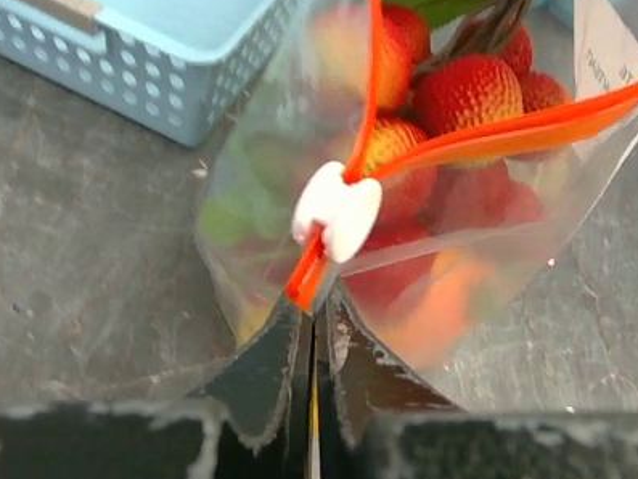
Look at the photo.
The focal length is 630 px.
Seen from the camera, the small white slider at (339, 209) lies at a depth of 12 centimetres.
Looking at the spot at pixel (127, 40) and the spot at pixel (254, 352), the camera sits closer to the spot at pixel (254, 352).
The photo places the spot at pixel (495, 367) at a depth of 35 centimetres.
The 3D distance between the small white slider at (339, 209) and the spot at pixel (114, 171) comes to 27 centimetres.
The spot at pixel (151, 0) lies at roughly 44 centimetres from the camera.
